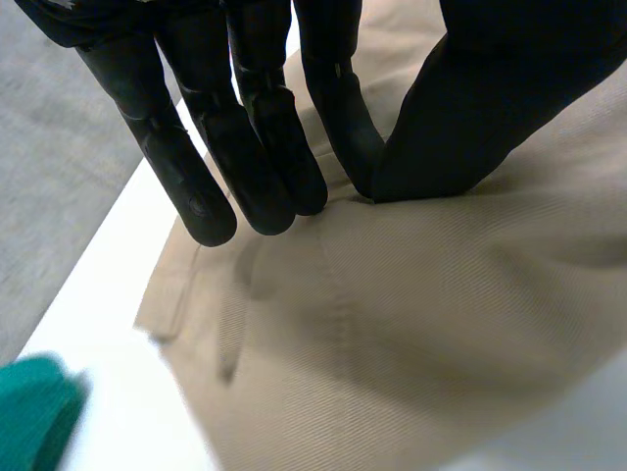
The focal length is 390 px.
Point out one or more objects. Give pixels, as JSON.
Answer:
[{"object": "tan shorts", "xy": [441, 325]}]

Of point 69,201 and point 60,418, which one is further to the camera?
point 69,201

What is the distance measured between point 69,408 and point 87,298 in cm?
14.8

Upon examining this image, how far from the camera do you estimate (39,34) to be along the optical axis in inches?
17.25

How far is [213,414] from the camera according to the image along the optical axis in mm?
150

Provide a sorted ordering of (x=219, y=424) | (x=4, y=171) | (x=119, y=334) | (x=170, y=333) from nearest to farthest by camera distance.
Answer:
(x=219, y=424) < (x=170, y=333) < (x=119, y=334) < (x=4, y=171)

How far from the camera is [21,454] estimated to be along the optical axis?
0.19 m

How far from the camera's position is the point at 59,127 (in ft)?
1.47

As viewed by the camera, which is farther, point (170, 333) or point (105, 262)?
point (105, 262)

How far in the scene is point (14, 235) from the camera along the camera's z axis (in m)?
0.41

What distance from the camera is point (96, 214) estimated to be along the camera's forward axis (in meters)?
0.47

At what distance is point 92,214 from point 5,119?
0.13 meters

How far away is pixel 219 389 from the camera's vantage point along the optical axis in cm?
15.5

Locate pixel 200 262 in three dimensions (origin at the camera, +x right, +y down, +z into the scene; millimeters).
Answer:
(-66, 14, 222)

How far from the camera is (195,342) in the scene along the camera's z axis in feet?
0.60

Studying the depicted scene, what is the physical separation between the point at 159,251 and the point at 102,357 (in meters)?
0.08

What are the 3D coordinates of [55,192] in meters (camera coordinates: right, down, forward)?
(-0.300, -0.053, 0.442)

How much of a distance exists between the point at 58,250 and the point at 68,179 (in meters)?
0.09
